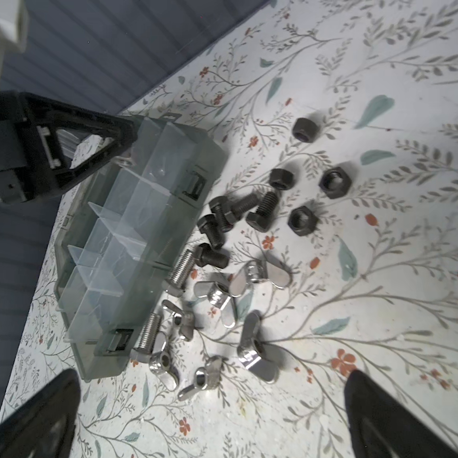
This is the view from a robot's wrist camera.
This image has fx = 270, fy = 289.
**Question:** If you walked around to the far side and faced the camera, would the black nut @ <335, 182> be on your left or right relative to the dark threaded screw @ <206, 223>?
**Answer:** Left.

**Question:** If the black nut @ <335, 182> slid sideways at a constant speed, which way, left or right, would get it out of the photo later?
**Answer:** Left.

